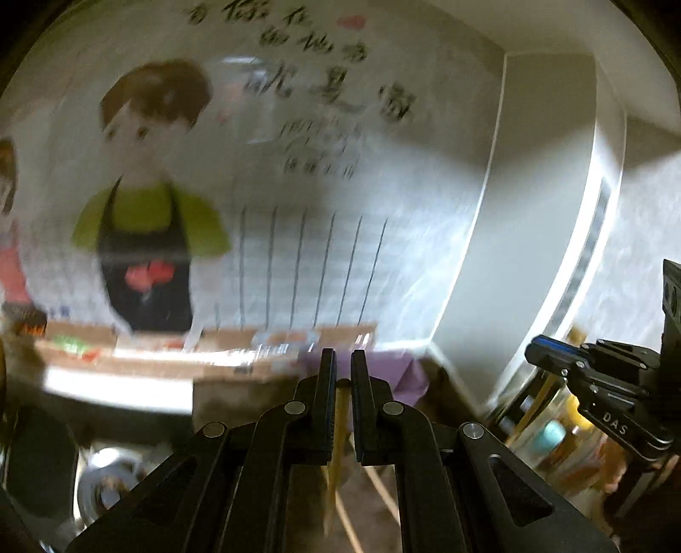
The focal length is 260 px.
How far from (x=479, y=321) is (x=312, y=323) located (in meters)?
0.298

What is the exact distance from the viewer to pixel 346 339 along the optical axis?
476 mm

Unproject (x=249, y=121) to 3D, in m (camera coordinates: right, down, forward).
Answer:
(-0.110, -0.198, 0.253)

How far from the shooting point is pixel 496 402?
1.357ft

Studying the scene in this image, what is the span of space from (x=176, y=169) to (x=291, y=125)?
152 mm

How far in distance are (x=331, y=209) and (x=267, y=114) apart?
0.509 ft

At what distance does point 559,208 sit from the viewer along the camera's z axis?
259mm

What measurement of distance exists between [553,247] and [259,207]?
408 mm

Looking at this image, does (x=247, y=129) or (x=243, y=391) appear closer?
(x=247, y=129)

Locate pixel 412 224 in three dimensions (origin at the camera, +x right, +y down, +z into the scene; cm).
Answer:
(11.2, -9.9, 39.5)

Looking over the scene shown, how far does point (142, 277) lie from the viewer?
0.990ft

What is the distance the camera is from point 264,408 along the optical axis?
38.6 centimetres

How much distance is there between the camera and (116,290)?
0.293m

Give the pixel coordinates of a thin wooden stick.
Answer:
[338, 443]

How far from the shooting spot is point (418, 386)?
14.56 inches

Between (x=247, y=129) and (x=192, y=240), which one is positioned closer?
(x=247, y=129)

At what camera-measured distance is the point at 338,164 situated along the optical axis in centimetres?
31.5

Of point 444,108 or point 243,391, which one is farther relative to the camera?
point 243,391
